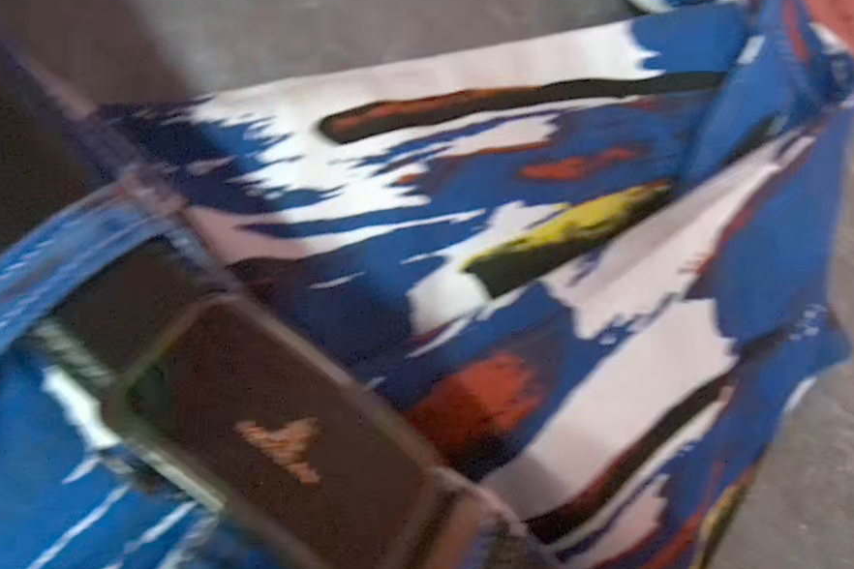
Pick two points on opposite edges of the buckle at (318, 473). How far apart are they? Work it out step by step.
True size ≈ 7.6 cm
Opposite edges: (154, 343), (416, 552)
Apparent size = √((416 - 154)² + (552 - 343)²) = 335 px
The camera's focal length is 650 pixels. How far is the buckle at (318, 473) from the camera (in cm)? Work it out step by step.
Distance = focal length · true size / apparent size = 650 · 7.6 / 335 = 14.7 cm
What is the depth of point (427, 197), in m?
0.242
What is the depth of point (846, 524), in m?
0.334
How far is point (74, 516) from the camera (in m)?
0.151
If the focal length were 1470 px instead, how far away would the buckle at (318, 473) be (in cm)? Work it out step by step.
Distance = focal length · true size / apparent size = 1470 · 7.6 / 335 = 33.3 cm
